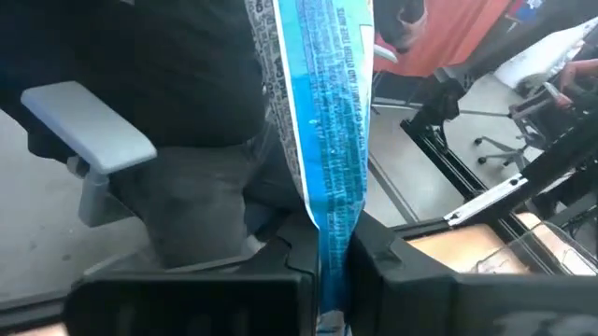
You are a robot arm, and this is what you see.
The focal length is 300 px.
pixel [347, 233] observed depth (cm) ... 7.9
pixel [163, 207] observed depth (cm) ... 61.8
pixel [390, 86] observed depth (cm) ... 299.3
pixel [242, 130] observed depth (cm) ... 75.4
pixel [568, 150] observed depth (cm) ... 47.7
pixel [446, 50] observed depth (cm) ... 275.4
